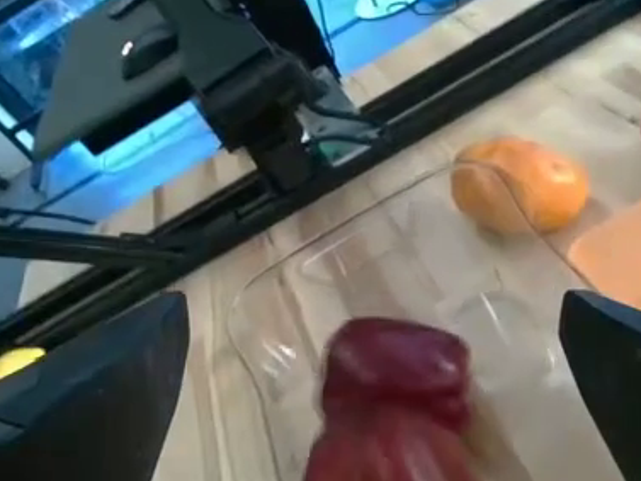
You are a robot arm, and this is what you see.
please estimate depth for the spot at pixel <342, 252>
About 0.458 m from the camera.
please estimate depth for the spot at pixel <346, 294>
About 0.426 m from the camera.
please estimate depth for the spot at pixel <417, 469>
About 0.242 m from the camera.
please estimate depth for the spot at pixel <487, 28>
About 0.574 m from the camera.
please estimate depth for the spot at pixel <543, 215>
About 0.352 m from the camera.
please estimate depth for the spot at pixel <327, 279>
About 0.444 m from the camera.
